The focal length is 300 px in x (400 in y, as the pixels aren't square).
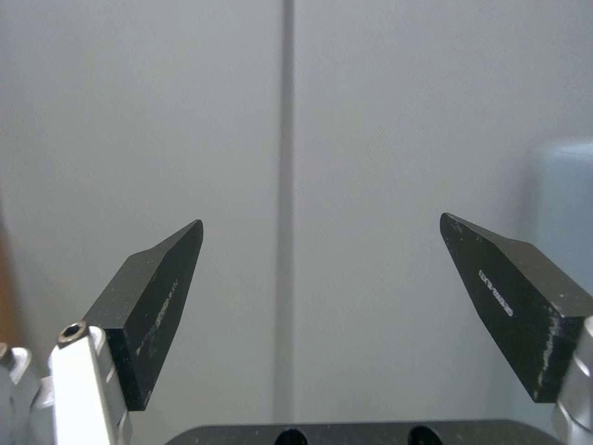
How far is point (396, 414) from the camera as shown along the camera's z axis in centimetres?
41.6

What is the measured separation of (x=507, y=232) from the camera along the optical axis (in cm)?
31.3

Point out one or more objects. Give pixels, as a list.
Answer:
- grey wall panels (401, 123)

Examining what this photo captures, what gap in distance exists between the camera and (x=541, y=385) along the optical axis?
0.266 feet
